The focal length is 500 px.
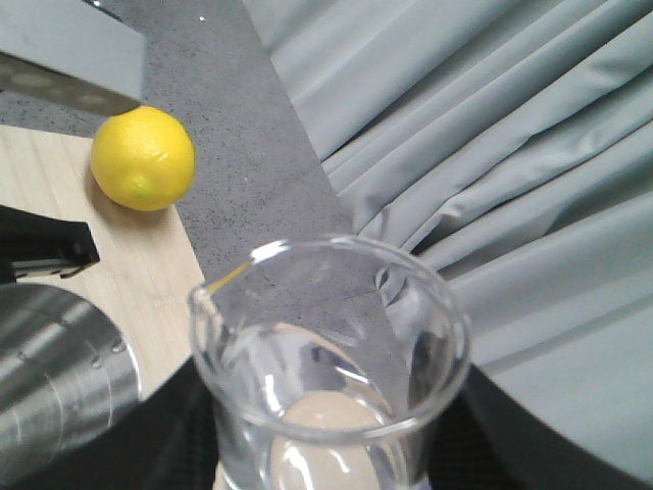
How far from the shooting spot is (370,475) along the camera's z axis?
0.11m

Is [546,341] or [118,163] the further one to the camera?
[546,341]

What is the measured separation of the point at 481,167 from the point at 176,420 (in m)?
0.56

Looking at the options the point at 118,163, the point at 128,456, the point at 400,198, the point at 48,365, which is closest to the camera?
the point at 128,456

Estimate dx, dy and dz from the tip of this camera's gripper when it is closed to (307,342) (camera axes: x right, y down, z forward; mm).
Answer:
(-7, 0, 30)

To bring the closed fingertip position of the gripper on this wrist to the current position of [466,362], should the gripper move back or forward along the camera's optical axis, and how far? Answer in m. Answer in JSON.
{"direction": "back", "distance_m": 0.019}

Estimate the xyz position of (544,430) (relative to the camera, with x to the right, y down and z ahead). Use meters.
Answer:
(0.033, 0.030, 0.077)

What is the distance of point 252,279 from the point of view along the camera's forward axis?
0.15 metres

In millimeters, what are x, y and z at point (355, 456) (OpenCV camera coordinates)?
(6, 49, 111)

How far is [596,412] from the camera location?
21.93 inches

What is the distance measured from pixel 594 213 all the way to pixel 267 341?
0.53m

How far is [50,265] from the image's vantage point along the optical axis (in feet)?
0.65

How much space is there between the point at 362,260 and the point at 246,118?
483mm

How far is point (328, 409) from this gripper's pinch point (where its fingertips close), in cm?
2.1

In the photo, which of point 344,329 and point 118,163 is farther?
point 118,163

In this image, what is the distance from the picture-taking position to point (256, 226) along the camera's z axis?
0.51 metres

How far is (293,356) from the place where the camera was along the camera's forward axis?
141 mm

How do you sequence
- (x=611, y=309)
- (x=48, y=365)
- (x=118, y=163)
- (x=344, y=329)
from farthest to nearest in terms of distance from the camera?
(x=611, y=309), (x=118, y=163), (x=344, y=329), (x=48, y=365)

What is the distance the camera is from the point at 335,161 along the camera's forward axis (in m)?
0.72

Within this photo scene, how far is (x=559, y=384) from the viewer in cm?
60.0

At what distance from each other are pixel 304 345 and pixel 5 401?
74 mm

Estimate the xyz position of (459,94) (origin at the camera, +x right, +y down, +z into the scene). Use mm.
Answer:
(159, -171, 614)

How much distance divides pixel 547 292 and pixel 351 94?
363mm

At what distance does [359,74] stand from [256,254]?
581 mm

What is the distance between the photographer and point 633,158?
1.702 feet

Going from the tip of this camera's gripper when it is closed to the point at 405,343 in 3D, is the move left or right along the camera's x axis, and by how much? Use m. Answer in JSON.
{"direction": "right", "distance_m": 0.022}

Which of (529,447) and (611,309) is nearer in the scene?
(529,447)
